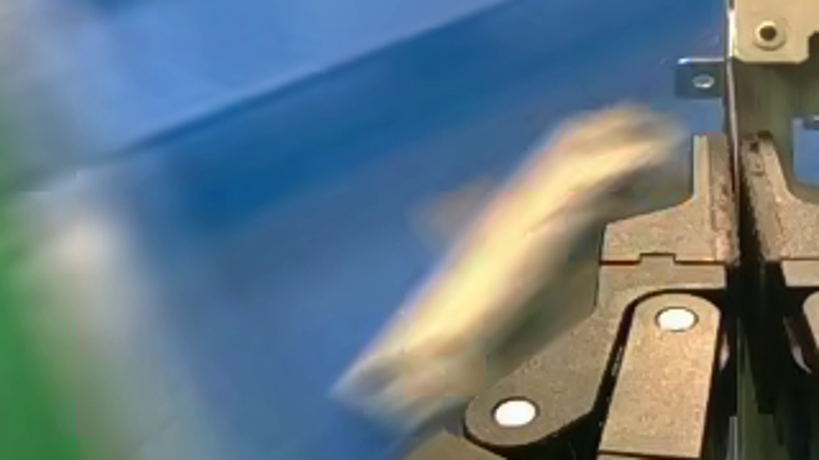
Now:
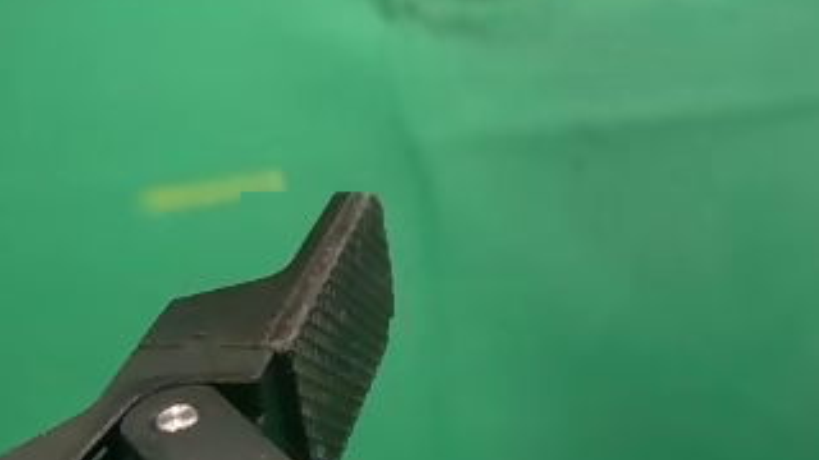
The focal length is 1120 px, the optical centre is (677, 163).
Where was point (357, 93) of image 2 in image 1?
out of view
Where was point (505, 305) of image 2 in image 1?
out of view
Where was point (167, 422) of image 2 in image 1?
on the gripper
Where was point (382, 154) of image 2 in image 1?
out of view
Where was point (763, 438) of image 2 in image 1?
out of view
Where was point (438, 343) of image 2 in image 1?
out of view
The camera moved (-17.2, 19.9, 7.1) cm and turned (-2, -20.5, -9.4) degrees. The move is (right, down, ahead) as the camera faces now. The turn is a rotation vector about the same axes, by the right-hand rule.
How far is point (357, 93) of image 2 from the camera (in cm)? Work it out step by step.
Same point in image 1: out of view, so can't triangulate
Depth ≈ 46.6 cm
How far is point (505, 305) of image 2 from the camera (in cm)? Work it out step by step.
Same point in image 1: out of view, so can't triangulate
Depth ≈ 40.1 cm
